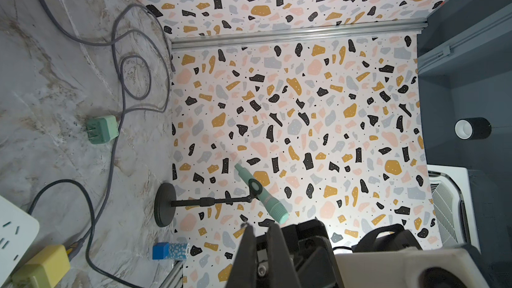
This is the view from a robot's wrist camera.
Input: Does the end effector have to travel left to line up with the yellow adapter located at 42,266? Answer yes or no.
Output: yes
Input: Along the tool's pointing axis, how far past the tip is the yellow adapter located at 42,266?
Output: approximately 91 millimetres
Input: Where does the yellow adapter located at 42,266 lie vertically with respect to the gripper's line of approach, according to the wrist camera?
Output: 182 millimetres down
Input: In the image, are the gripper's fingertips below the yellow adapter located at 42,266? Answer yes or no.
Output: no
